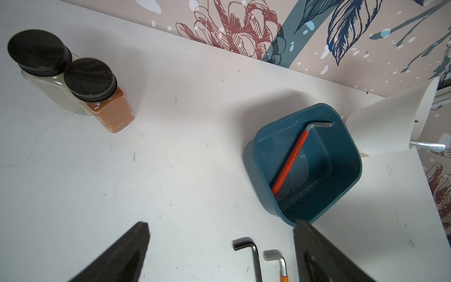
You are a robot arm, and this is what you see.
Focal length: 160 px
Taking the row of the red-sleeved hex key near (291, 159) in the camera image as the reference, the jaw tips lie below it.
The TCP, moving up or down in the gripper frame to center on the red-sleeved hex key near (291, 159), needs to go 101 mm down.
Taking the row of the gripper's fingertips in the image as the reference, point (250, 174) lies above it.
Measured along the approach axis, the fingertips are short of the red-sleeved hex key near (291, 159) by 217 mm.
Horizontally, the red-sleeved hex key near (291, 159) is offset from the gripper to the right.
